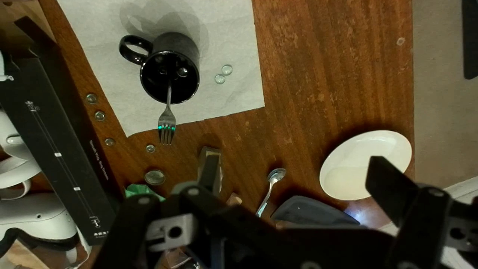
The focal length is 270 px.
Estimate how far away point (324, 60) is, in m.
0.503
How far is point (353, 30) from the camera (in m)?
0.477
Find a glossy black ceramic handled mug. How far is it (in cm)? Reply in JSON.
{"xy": [170, 62], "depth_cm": 42.3}
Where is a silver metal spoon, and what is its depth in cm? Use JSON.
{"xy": [278, 173], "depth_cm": 62.9}
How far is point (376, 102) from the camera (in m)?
0.572
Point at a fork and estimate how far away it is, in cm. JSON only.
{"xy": [166, 121], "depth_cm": 39.0}
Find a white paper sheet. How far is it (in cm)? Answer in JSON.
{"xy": [216, 21], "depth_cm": 43.9}
